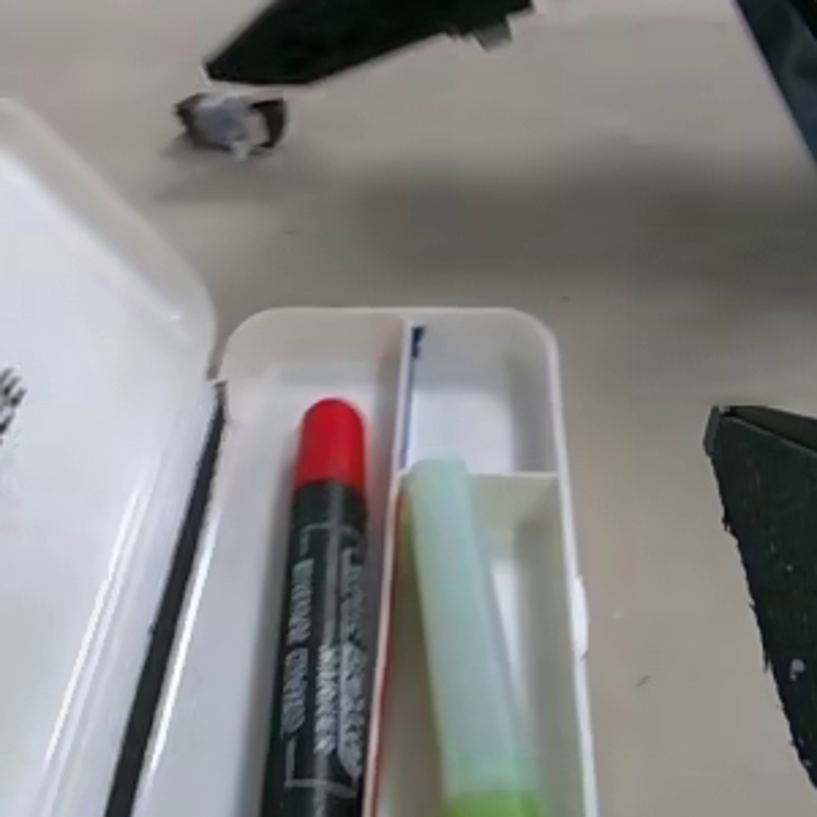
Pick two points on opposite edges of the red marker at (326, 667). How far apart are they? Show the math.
Physical size: about 1.7 cm
Edge pixels: (278, 663), (367, 671)
Size in pixels = sqrt((367 - 278)^2 + (671 - 663)^2) = 89 px
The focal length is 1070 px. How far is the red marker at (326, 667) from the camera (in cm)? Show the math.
Distance = focal length * physical size / size in pixels = 1070 * 1.7 / 89 = 20.4 cm
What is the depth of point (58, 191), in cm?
25.1
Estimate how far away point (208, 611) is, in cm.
24.1
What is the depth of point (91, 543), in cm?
22.4
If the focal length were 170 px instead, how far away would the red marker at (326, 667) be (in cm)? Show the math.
Distance = focal length * physical size / size in pixels = 170 * 1.7 / 89 = 3.2 cm
